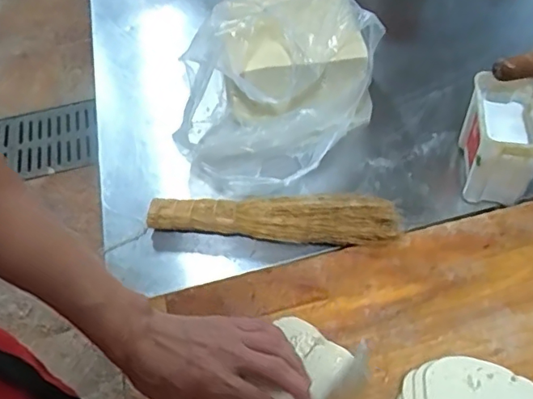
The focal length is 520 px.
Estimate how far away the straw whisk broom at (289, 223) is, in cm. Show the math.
Endpoints: (147, 220), (400, 220)
True span ≈ 25.9 cm
Span in pixels = 400 - 147 = 253 px
Depth = focal length * true span / span in pixels = 520 * 25.9 / 253 = 53.2 cm
